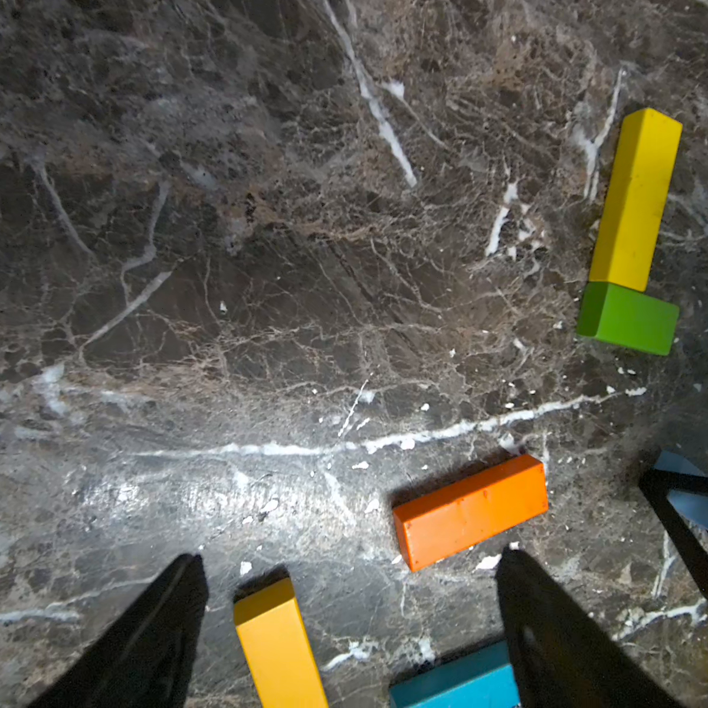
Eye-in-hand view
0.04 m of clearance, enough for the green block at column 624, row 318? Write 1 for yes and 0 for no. 1
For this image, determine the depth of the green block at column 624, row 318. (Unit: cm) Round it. 23 cm
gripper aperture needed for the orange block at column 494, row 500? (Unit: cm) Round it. 3 cm
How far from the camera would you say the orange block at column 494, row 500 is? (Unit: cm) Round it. 22 cm
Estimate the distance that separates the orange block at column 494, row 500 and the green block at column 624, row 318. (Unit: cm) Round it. 12 cm
